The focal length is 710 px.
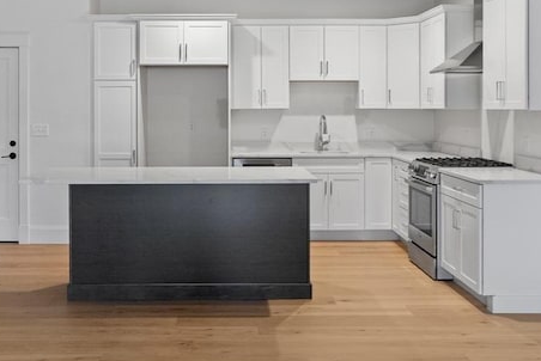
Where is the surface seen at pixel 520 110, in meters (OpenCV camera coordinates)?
(1.82, -0.51, 5.29)

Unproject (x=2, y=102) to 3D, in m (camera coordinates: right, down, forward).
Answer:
(-2.74, -0.80, 7.11)

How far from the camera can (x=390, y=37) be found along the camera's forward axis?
7.35 meters

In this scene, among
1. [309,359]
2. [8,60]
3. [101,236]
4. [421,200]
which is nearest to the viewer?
[309,359]

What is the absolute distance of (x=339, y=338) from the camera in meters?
4.17

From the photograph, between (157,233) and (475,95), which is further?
(475,95)

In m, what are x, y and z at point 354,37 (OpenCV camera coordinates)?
(0.87, -1.48, 7.37)

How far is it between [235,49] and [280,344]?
3.99 m

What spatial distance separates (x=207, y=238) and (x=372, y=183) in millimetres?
2757

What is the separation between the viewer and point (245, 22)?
286 inches

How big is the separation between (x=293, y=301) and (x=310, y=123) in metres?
3.14

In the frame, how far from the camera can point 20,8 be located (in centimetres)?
702

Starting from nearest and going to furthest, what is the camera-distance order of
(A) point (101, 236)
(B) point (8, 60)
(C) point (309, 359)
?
(C) point (309, 359) < (A) point (101, 236) < (B) point (8, 60)

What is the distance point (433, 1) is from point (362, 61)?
1.15 m

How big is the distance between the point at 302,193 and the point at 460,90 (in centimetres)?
230

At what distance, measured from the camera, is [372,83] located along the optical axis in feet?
24.3

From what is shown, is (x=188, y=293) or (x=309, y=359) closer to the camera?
(x=309, y=359)

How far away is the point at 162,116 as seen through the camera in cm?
757

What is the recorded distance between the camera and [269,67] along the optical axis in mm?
7351

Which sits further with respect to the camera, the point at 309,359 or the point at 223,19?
the point at 223,19

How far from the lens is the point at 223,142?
7637 mm

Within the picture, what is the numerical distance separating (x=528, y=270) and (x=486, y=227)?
1.33ft

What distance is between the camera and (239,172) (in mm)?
5175
